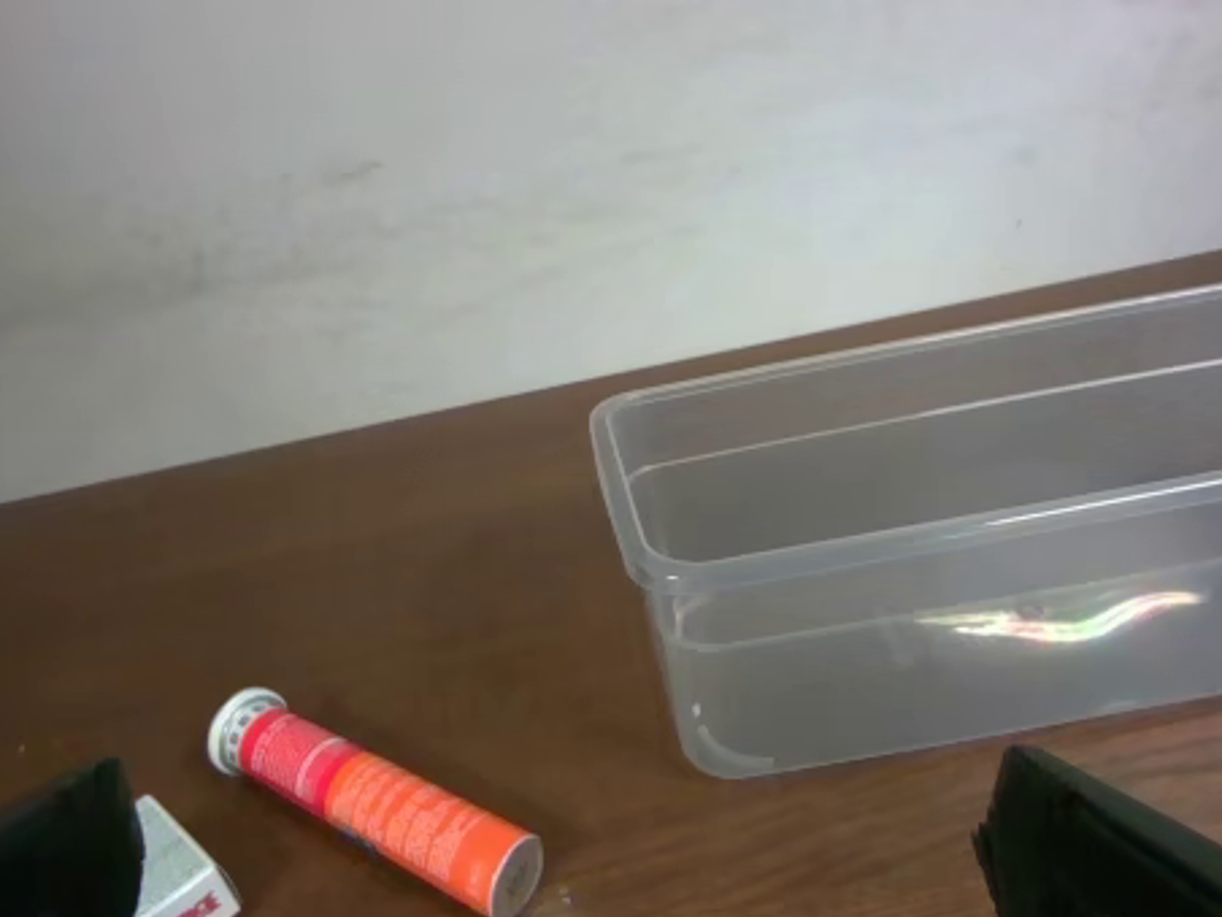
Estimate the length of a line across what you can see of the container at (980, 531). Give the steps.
Real size ≈ 14.8 cm
Edges: (1005, 325), (1075, 717)
Size in the image = √((1075 - 1005)² + (717 - 325)²) = 398 px
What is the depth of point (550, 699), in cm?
35.2
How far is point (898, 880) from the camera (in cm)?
26.1
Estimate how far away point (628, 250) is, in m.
0.596
